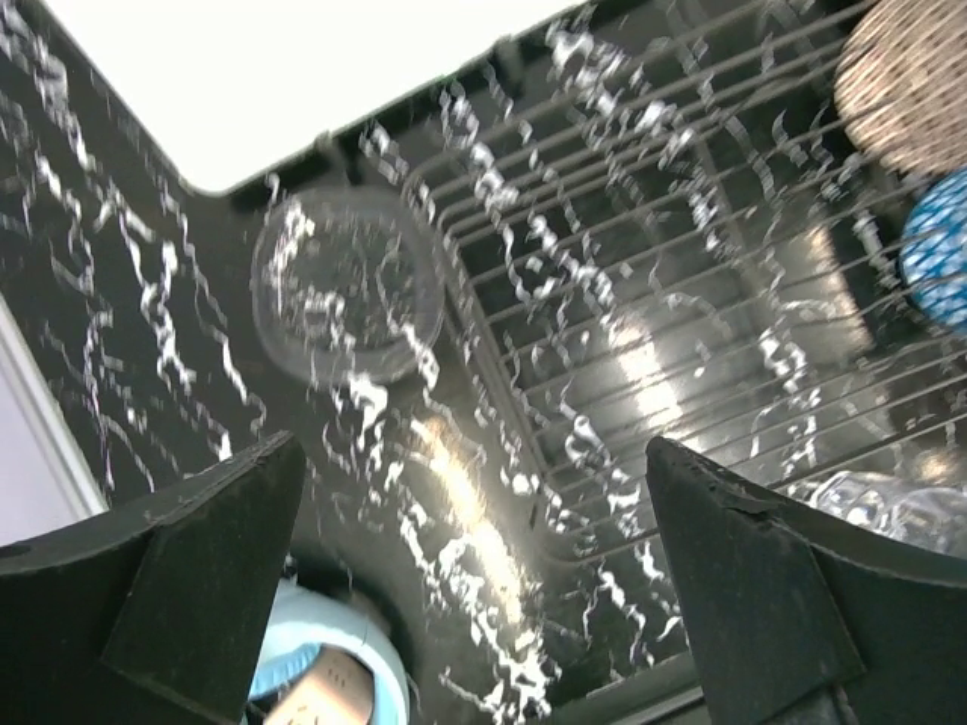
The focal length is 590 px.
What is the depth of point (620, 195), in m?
0.44
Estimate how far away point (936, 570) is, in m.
0.07
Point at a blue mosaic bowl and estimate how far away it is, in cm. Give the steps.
Pixel: (934, 252)
Edge pixels: (933, 188), (933, 319)
Apparent size = 319 − 188 = 131 px
Real size ≈ 8.9 cm
Depth = focal length × real size ÷ apparent size = 590 × 8.9 ÷ 131 = 40.1 cm
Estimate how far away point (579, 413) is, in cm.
45.2
